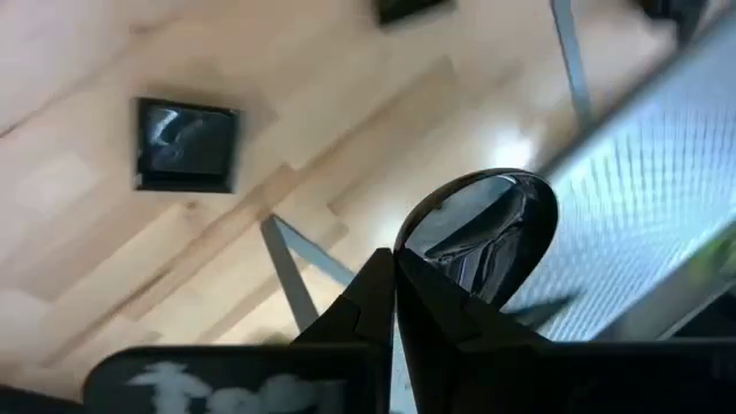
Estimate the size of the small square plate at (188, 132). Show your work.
Actual span ≈ 6.0 cm
Opposite edges: (185, 191), (188, 104)
Apparent span = √((188 − 185)² + (191 − 104)²) = 87 px
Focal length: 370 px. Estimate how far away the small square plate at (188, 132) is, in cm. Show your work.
Depth = focal length × actual span ÷ apparent span = 370 × 6.0 ÷ 87 = 25.5 cm
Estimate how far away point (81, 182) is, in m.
0.238
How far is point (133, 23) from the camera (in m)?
0.206
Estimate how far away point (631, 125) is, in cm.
42.7
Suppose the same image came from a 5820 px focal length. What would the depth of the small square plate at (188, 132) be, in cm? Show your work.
Depth = focal length × actual span ÷ apparent span = 5820 × 6.0 ÷ 87 = 401.4 cm
